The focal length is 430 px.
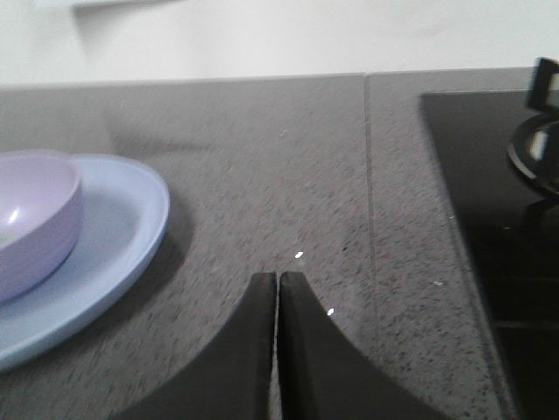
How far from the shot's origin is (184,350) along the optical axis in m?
0.24

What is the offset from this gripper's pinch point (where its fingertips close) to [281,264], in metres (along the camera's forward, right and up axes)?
(0.178, 0.000, -0.018)

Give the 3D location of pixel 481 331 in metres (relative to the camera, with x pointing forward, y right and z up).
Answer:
(0.241, 0.111, -0.075)

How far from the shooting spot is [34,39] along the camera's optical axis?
665 millimetres

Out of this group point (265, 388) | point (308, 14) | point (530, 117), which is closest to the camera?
point (265, 388)

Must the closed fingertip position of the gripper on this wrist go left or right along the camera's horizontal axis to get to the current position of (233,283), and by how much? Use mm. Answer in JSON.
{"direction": "left", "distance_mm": 32}

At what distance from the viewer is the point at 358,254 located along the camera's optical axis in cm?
30.2

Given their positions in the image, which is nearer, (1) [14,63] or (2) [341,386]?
(2) [341,386]

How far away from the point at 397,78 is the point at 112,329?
48.9 centimetres

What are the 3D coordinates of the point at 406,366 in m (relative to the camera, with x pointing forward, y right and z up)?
(0.226, 0.065, -0.089)

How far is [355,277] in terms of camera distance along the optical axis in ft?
0.93

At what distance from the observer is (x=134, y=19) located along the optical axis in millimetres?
626

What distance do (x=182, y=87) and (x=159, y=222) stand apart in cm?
37.9

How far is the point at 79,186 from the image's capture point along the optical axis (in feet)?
0.95

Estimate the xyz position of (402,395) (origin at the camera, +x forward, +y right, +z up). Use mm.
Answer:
(64, 18, -29)

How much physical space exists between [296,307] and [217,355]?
24mm

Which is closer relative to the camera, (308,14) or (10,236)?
(10,236)

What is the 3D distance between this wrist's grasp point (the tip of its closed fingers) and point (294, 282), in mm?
15

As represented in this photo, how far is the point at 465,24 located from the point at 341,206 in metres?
0.37

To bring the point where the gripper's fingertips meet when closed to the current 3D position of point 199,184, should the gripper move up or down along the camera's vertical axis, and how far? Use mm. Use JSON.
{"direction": "up", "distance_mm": 41}

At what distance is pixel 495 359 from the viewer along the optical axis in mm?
225

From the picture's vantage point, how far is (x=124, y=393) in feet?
0.74

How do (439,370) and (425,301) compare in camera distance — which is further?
(425,301)

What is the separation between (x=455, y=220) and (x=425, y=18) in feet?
1.16

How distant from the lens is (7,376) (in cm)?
23.8

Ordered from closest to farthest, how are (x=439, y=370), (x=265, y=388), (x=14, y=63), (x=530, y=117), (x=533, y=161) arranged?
1. (x=265, y=388)
2. (x=439, y=370)
3. (x=533, y=161)
4. (x=530, y=117)
5. (x=14, y=63)

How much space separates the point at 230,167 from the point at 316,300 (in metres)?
0.33
